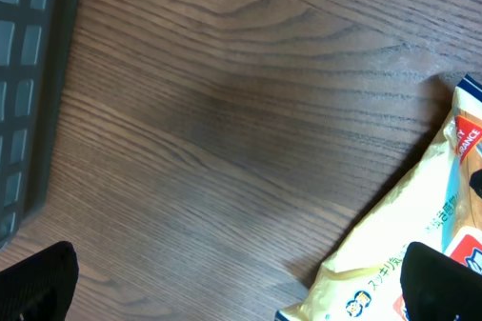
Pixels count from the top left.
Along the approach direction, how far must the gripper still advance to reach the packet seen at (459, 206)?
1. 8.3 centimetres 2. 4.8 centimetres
1.
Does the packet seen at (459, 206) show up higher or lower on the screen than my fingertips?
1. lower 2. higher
2.
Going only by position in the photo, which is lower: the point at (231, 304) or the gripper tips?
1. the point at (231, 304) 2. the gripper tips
1.
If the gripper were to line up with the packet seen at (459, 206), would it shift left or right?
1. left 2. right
2.
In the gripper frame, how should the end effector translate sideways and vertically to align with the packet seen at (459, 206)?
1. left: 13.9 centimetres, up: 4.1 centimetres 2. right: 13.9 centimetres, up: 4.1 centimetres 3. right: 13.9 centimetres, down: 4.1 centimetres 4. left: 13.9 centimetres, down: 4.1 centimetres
3.
